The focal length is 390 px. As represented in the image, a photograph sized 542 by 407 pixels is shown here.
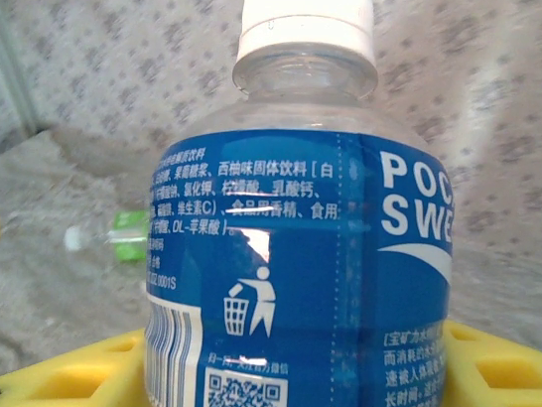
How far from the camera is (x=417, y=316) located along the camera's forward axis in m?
0.064

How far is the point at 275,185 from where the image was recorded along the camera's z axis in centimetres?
6.0

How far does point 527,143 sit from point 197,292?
0.567 m

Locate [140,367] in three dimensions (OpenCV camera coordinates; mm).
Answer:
(-26, 32, 77)

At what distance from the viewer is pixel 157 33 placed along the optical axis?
24.15 inches

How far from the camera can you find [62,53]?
713 millimetres

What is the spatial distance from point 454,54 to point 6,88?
0.816 metres

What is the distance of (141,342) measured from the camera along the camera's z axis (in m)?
0.081

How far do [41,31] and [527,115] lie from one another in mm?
802

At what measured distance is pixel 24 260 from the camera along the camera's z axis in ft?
1.770

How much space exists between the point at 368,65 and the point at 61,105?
85.9 centimetres

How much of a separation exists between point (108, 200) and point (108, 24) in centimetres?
29.1

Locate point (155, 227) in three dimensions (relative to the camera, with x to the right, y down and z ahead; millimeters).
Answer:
(-22, 5, 74)

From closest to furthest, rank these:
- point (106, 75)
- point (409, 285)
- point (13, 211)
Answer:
point (409, 285), point (13, 211), point (106, 75)

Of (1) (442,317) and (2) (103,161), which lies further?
(2) (103,161)

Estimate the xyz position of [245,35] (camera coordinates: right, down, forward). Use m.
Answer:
(-0.005, -0.037, 0.084)

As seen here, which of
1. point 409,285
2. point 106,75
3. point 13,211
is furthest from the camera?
point 106,75

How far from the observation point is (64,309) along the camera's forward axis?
1.581ft

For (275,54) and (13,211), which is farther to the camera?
(13,211)

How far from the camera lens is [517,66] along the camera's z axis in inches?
17.79

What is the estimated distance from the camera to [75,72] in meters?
0.727

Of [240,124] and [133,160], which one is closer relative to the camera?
[240,124]

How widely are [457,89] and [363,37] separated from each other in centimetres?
48.3
